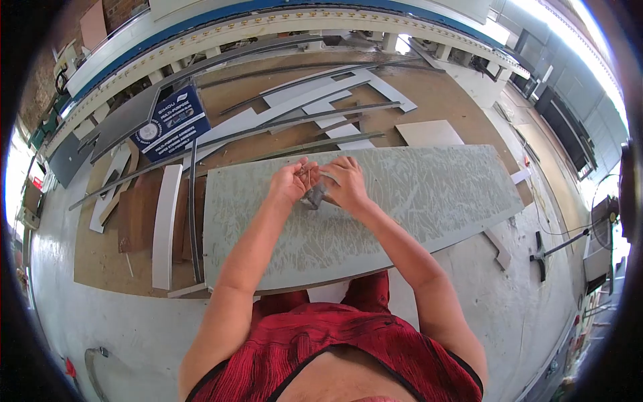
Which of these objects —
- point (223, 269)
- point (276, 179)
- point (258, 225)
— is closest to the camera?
point (223, 269)

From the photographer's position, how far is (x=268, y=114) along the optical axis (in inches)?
28.64

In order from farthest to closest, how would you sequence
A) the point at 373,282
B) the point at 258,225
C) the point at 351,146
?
the point at 351,146 → the point at 373,282 → the point at 258,225

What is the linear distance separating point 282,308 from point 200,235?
307mm

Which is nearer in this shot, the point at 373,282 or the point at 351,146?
the point at 373,282

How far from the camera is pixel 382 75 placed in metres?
0.984

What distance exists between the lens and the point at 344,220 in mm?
522

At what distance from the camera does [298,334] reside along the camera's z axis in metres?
0.229

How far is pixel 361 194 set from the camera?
0.395 meters

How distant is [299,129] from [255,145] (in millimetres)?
173

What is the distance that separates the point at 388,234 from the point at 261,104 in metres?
0.708

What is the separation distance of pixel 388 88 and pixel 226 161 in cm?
78.1

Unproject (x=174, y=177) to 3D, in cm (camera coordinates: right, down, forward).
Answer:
(-48.1, -4.4, 54.2)

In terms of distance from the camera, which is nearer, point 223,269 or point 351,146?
point 223,269

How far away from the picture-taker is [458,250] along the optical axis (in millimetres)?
1136

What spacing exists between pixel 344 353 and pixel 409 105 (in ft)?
3.010

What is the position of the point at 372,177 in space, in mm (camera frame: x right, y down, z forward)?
(147, -41, 594)

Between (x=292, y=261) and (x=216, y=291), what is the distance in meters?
0.207

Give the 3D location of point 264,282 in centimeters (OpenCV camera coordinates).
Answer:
(-13.4, 21.2, 42.9)

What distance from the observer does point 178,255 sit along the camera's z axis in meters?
0.477

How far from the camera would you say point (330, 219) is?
52.0 cm

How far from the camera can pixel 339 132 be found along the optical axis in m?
0.700
